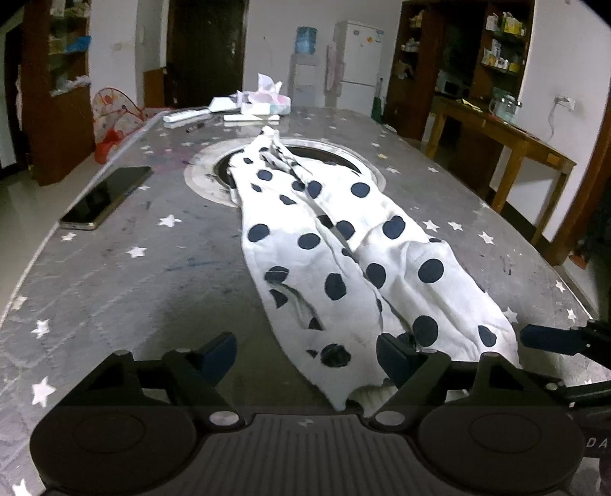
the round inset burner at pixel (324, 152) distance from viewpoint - 51 cm.
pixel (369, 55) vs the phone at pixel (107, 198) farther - Pixel (369, 55).
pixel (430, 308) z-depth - 18 cm.
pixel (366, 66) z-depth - 280 cm.
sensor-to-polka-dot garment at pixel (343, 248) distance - 25 cm.
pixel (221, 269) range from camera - 24 cm.
